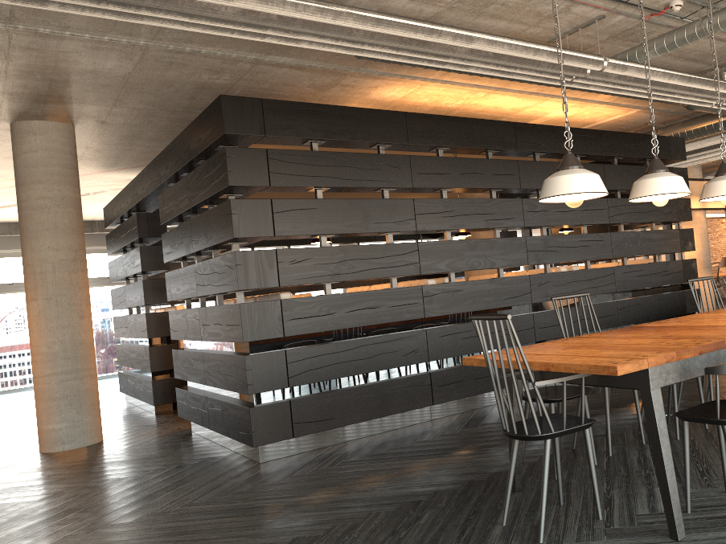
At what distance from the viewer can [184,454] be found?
245 inches

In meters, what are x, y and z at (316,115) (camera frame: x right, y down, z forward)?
(-0.35, -1.26, 5.71)

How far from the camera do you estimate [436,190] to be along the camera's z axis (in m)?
6.30

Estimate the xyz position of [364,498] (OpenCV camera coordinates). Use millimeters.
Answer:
(25, 1311, 4043)

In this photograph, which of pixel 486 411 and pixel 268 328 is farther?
pixel 486 411

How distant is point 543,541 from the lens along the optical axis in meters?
2.88

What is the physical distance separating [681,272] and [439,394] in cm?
363

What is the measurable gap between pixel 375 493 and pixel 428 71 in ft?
12.2

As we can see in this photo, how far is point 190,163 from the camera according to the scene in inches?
255

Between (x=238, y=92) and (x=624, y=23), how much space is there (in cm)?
350

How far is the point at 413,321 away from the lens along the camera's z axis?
6.01 m

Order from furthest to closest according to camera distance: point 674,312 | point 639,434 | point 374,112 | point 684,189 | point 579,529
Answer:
point 674,312 → point 374,112 → point 639,434 → point 684,189 → point 579,529

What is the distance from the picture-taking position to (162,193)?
740cm

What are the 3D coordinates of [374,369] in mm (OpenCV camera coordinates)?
(108, 807, 5771)

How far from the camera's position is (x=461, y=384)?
611cm

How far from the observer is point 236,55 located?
5.62 metres

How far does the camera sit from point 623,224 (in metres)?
7.29

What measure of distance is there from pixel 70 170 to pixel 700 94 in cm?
607

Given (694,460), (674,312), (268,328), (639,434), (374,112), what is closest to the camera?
(694,460)

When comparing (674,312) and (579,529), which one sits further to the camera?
(674,312)

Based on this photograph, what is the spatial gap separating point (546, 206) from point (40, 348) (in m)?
4.93

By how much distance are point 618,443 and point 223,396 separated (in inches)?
133

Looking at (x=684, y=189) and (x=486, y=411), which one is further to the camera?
(x=486, y=411)
